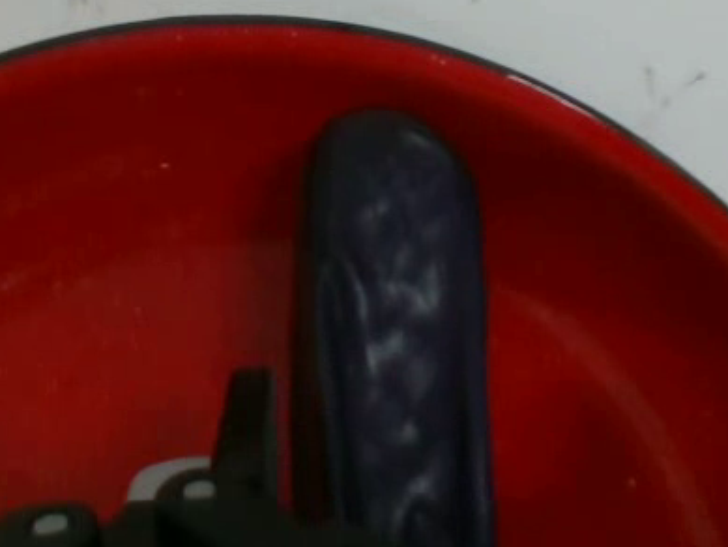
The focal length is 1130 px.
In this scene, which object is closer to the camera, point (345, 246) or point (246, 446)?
point (246, 446)

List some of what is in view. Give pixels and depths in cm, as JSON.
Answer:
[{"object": "eggplant", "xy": [397, 319], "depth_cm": 19.5}, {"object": "red plate", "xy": [19, 280], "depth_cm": 23.1}]

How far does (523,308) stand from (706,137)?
66 millimetres

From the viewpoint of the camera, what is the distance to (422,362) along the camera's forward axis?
19.3cm

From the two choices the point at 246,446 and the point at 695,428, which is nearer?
the point at 246,446

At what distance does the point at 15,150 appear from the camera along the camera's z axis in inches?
8.60

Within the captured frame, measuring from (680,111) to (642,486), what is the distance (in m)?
0.090

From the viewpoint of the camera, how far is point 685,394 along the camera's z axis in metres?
0.222

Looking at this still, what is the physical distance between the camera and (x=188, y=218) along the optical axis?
0.774 feet

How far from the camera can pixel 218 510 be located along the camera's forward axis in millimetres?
129

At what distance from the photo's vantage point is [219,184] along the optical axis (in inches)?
9.19

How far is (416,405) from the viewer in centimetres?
19.0

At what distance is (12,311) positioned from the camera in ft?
0.753

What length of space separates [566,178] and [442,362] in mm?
50

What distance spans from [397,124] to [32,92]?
69 millimetres

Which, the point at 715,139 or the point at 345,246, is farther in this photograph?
the point at 715,139

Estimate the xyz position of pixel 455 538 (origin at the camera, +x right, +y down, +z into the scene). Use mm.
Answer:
(15, 43, 183)

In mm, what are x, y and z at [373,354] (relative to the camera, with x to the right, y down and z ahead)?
(2, 14, 192)
